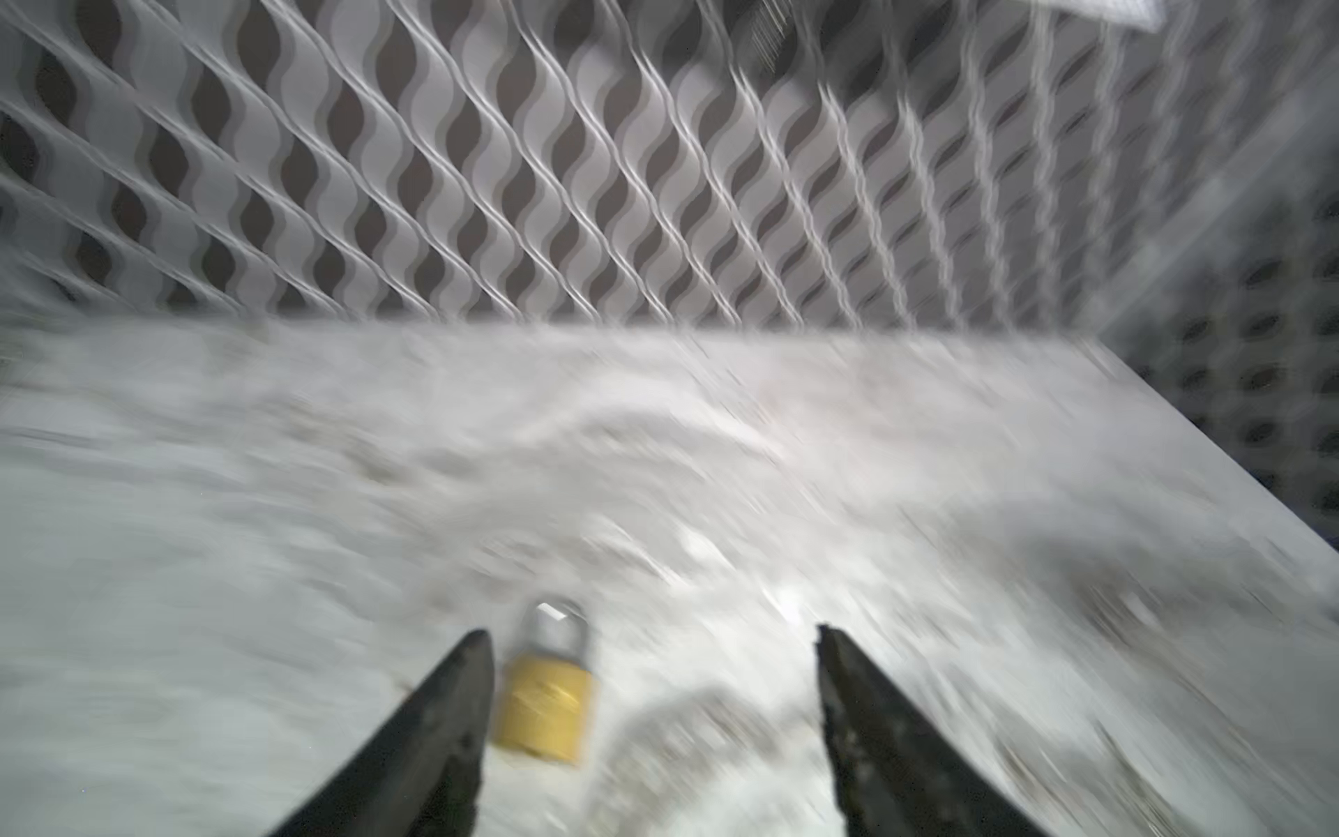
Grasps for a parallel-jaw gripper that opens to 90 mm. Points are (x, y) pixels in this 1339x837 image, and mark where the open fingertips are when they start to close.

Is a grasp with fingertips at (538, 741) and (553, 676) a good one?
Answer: No

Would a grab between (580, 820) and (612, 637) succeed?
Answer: No

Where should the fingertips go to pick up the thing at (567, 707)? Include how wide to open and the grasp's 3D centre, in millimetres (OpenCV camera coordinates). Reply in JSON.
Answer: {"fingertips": [[521, 807], [566, 626]], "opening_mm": 78, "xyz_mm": [-60, 158, 250]}

